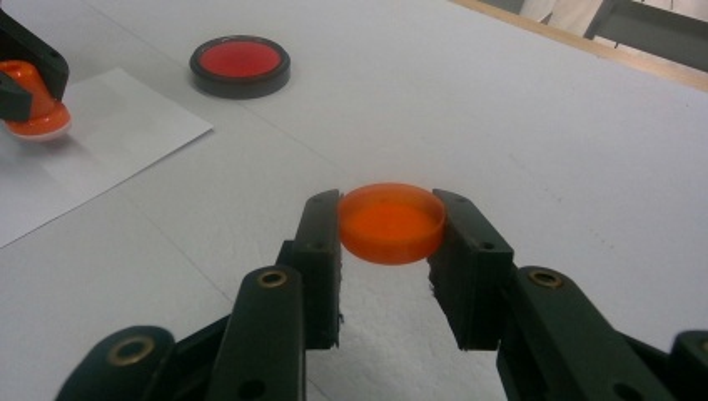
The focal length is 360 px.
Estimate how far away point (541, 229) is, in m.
0.189
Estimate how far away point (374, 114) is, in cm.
24.6
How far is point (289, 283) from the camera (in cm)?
6.7
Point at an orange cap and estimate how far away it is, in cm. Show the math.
Pixel: (47, 122)
Endpoints: (32, 65), (39, 138)
Size in the image = sqrt((39 - 32)^2 + (138 - 65)^2) = 73 px
Physical size ≈ 3.4 cm
Depth = focal length * physical size / size in the image = 360 * 3.4 / 73 = 16.8 cm
